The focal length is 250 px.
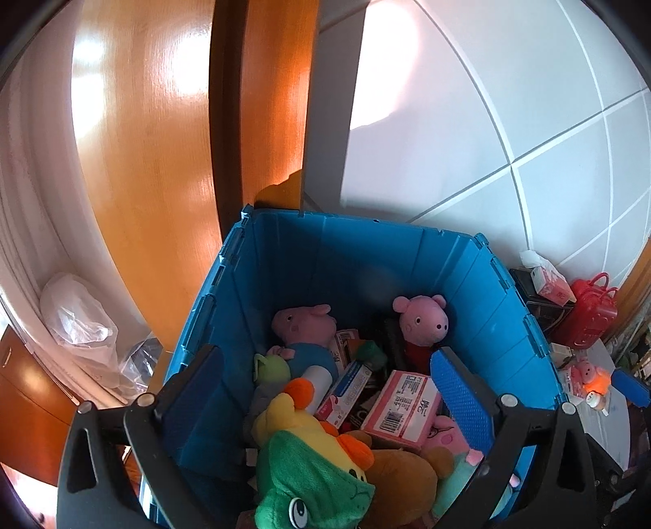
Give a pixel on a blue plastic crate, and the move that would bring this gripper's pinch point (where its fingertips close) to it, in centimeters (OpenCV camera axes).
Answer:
(479, 285), offset (25.6, -1.9, 22.4)

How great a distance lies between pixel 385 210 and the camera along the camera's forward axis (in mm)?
493

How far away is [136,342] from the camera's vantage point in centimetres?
79.9

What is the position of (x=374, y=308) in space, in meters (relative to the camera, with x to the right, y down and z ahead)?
(0.100, 0.065, 0.487)

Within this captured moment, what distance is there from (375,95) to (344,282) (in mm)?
344

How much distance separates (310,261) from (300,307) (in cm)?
10.8

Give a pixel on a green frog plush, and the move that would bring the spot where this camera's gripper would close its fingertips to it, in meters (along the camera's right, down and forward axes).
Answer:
(317, 484), offset (-0.005, 0.113, 0.001)

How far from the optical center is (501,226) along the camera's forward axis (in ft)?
1.603

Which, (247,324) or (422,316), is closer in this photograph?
(247,324)

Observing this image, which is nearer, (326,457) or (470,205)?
(326,457)

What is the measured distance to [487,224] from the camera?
491mm

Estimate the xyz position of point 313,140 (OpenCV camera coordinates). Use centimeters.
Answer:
(-2.0, -24.4, 40.4)

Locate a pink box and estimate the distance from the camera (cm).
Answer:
[402,407], 28.6 cm

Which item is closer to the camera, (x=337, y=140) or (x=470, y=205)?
(x=337, y=140)

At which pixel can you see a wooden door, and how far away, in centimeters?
(143, 163), 27.5 centimeters

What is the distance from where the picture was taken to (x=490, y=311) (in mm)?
317

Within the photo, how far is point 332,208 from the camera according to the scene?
498 mm

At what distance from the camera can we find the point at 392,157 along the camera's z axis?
1.368ft

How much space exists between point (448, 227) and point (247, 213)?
1.391 feet

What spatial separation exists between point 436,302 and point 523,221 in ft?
1.124

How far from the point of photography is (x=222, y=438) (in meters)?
0.206
